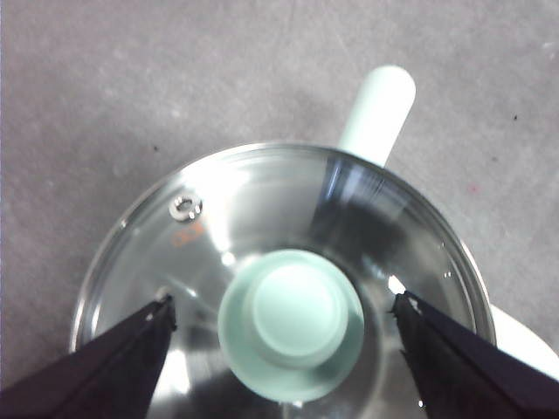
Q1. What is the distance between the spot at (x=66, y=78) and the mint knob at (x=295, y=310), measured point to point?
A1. 35.3 cm

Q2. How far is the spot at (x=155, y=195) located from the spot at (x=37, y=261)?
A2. 19.4 cm

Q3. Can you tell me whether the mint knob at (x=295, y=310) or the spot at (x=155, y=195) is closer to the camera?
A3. The mint knob at (x=295, y=310)

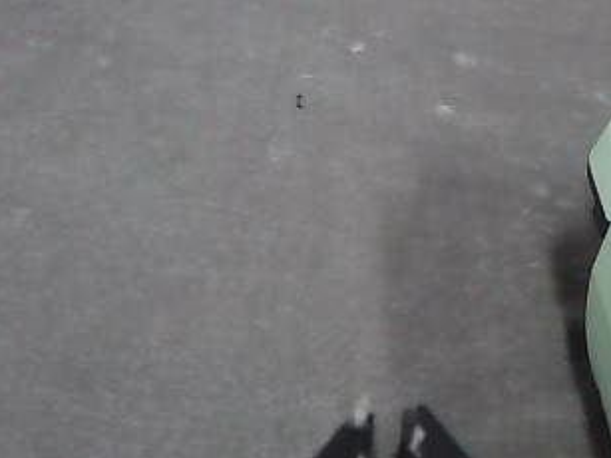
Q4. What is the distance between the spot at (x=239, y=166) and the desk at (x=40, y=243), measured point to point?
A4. 9.4 cm

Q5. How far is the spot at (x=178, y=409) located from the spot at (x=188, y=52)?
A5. 26.1 cm

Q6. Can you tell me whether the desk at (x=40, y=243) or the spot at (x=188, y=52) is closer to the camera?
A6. The desk at (x=40, y=243)

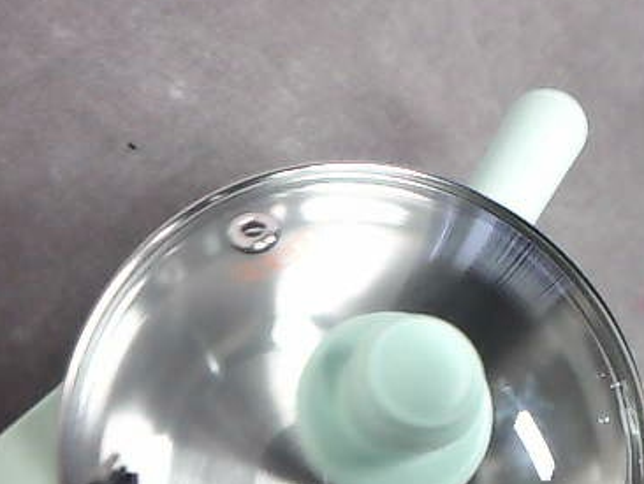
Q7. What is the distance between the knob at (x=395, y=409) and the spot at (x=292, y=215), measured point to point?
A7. 7.9 cm

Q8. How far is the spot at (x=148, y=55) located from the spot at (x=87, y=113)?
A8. 4.7 cm

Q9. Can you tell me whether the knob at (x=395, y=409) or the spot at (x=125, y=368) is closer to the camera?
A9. The knob at (x=395, y=409)

